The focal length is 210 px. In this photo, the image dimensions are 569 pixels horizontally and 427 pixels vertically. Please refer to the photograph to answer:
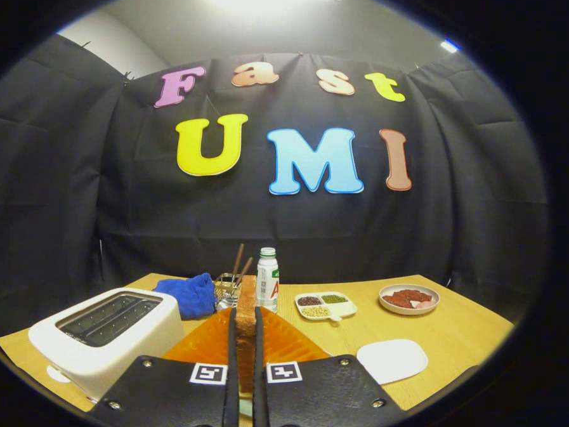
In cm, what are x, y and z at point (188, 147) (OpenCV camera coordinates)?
(-39.3, -33.2, 77.8)

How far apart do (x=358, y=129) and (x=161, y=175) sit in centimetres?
87.8

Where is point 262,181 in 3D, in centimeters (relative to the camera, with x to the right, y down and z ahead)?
(-7.9, -14.1, 77.9)

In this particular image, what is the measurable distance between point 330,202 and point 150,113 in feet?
3.295

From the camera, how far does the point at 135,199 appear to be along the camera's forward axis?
29.87 inches

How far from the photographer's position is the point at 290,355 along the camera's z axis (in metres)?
0.072

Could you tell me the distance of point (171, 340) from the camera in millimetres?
186

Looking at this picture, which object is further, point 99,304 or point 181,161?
point 181,161

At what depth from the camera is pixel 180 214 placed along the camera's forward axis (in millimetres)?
763

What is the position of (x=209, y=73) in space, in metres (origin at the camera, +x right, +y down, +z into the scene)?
(-0.345, -0.876, 0.811)

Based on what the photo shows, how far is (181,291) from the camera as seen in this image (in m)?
0.449

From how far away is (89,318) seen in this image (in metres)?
0.124

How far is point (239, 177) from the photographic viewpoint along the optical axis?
0.778m

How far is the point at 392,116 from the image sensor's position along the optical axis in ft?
2.655

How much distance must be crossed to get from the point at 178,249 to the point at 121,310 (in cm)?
62.6

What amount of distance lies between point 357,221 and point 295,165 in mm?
344

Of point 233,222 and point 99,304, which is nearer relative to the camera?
point 99,304

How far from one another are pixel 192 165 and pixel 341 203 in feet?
2.025

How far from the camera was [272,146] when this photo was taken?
2.583ft

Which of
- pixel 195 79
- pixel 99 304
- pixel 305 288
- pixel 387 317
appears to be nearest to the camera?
pixel 99 304

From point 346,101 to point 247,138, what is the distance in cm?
51.4

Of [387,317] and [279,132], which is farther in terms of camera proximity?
[279,132]

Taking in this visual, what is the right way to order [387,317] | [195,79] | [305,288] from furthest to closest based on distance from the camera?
[195,79] → [305,288] → [387,317]
